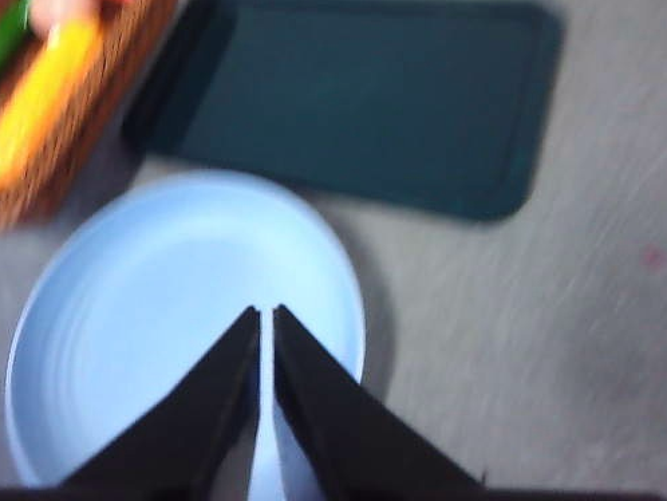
measured fingertip distance to the light-blue plate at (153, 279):
25.7 cm.
remaining TCP advance to the corn:
30.2 cm.
the corn left or right of hand:
Left.
